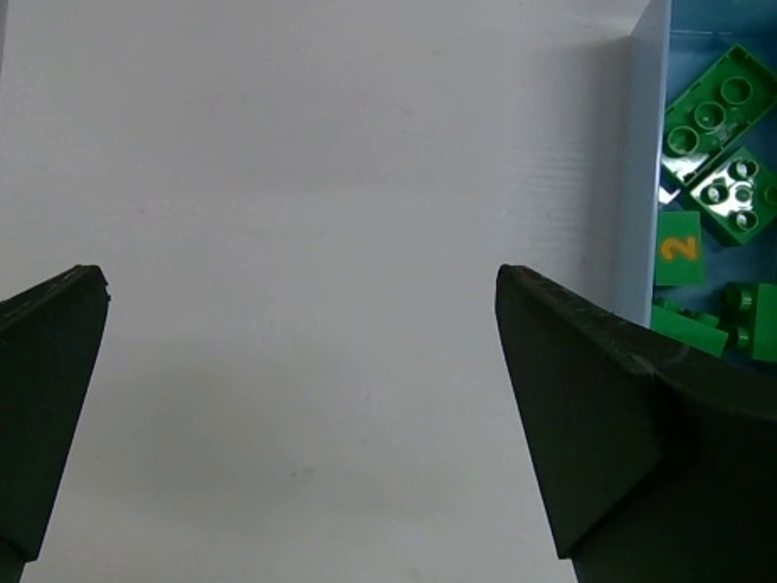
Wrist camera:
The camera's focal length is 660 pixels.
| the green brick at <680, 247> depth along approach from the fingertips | 0.08 m. |
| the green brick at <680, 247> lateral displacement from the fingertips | Right 0.16 m. |
